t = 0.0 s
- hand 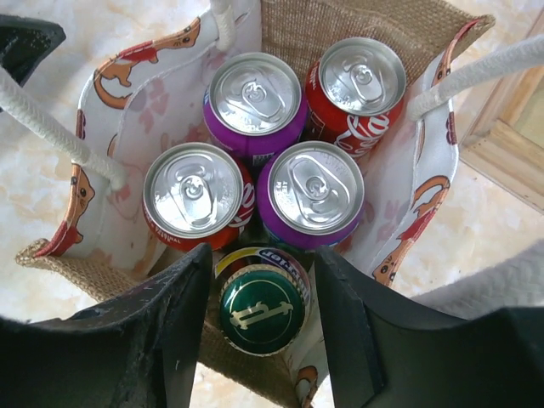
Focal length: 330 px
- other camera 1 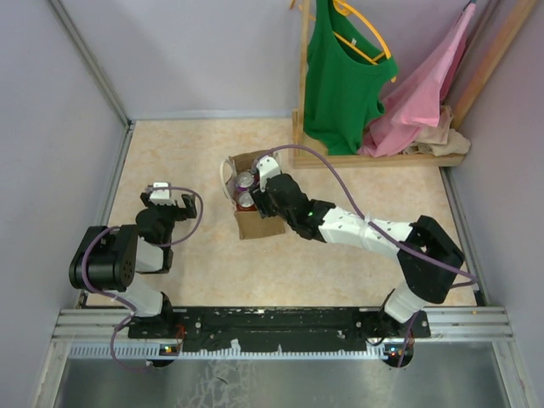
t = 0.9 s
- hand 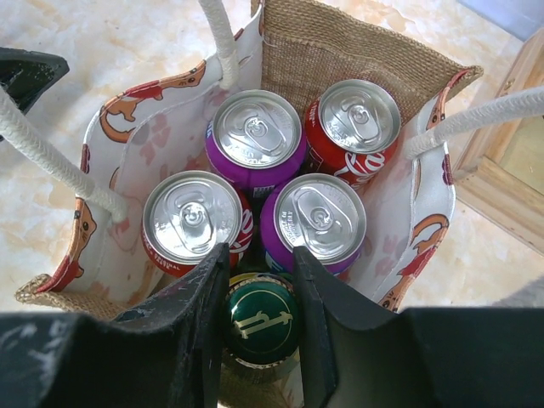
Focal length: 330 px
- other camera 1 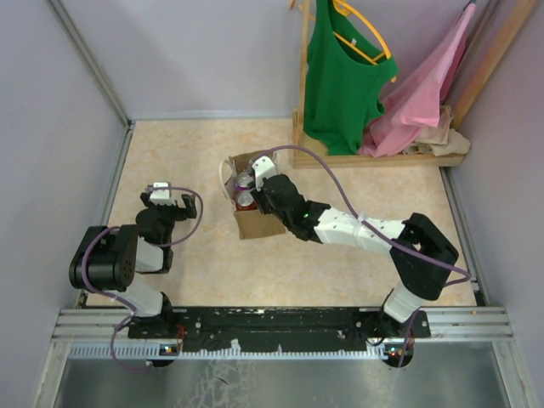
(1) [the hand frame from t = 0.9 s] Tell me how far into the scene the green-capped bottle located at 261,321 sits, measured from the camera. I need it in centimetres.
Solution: 10.5 cm
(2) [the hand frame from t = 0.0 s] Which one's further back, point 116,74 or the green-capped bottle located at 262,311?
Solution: point 116,74
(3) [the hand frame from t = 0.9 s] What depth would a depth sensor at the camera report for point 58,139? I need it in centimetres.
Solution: 30.5 cm
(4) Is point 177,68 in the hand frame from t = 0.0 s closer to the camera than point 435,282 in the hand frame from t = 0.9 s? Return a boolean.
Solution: true
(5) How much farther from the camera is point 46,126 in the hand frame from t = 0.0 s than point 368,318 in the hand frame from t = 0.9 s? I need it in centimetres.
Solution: 5.1 cm
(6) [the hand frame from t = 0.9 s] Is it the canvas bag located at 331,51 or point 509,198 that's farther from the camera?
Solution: point 509,198
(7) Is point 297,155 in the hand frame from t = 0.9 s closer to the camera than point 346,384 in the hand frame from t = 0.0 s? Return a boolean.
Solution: false
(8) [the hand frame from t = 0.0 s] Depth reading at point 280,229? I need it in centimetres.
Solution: 18.0 cm
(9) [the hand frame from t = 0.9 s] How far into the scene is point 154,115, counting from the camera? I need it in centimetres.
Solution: 18.7 cm
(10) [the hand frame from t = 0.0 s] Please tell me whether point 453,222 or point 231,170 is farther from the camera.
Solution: point 453,222
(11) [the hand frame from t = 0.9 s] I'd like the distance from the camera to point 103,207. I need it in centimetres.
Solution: 15.7 cm
